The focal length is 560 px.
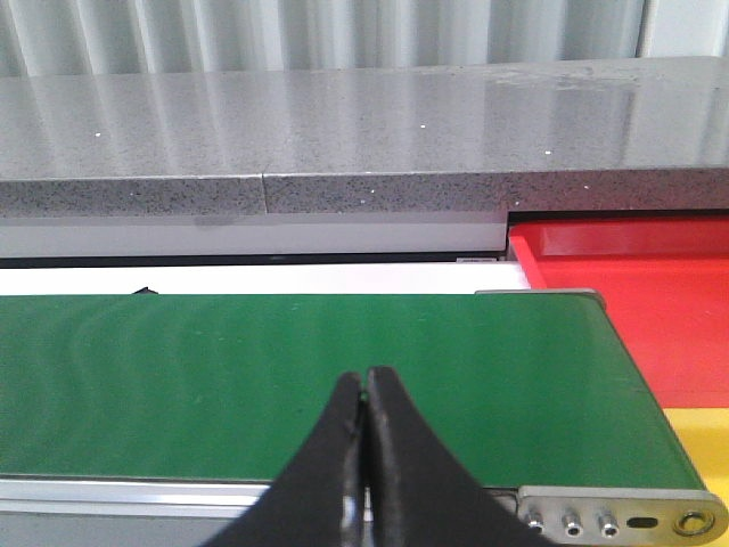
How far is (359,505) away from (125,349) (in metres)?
0.285

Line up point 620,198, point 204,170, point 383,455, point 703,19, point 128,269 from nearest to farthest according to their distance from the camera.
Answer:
point 383,455 < point 620,198 < point 204,170 < point 128,269 < point 703,19

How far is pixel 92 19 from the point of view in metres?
0.945

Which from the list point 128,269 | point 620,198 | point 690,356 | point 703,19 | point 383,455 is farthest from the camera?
point 703,19

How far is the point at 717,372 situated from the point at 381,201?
288mm

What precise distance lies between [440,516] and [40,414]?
0.272 meters

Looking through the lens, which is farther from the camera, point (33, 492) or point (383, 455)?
point (33, 492)

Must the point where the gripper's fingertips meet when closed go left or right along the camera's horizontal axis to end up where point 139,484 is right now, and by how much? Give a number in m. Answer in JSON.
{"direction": "left", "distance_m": 0.096}

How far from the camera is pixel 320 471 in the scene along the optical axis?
76mm

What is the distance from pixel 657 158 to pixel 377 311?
1.049ft

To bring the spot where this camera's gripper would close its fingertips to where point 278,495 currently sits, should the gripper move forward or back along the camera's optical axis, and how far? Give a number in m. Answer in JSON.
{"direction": "back", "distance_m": 0.045}

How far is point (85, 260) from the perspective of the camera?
57.6 centimetres

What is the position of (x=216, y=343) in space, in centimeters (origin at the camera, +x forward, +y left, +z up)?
(32.2, 8.3, -4.8)

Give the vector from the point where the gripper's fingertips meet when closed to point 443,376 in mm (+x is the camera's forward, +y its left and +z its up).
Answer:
(170, -39, -28)

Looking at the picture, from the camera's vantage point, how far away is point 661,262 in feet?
1.706

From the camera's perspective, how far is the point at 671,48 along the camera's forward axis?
3.077ft

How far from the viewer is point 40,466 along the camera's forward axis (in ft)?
0.812

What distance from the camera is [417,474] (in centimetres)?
7.5

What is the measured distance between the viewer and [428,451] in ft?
0.265

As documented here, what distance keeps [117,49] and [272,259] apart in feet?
2.078

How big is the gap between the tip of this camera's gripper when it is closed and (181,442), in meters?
0.170

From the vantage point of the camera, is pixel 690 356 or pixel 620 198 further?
pixel 620 198

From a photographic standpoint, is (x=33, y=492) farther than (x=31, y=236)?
No

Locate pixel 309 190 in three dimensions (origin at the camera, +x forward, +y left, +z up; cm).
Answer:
(51.1, 4.7, 6.3)

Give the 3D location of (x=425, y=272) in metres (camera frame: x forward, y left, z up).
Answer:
(0.532, -0.061, -0.012)

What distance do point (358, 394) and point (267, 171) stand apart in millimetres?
442

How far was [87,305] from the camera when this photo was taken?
1.198 ft
